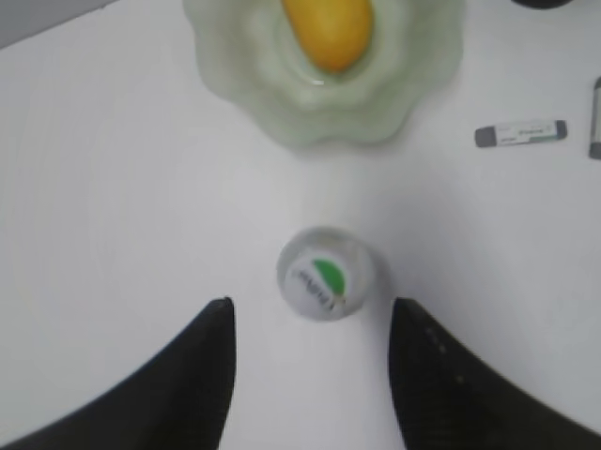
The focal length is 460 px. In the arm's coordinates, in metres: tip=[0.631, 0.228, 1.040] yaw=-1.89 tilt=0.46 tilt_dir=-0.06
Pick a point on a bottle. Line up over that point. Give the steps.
Bottle: at (326, 267)
Spot straight below the gripper: (331, 301)
Offset right in the image ≈ -0.003 m
Offset up in the image ≈ 0.015 m
Image right, in the arm's axes = (cos(yaw), sin(yaw)) = (cos(-1.89), sin(-1.89)) = (-0.314, -0.949)
Image up, in the arm's axes = (-sin(yaw), cos(yaw)) = (0.949, -0.314)
Move = offset right × image right + offset up × image up = -0.003 × (-0.314, -0.949) + 0.015 × (0.949, -0.314) = (0.015, -0.002) m
New position = tip + move = (0.631, 0.228) + (0.015, -0.002) = (0.646, 0.226) m
Distance to move = √(0.015² + (-0.002)²) = 0.015 m
Lined up before the move (within 0.02 m)? 0.015 < 0.02, so yes
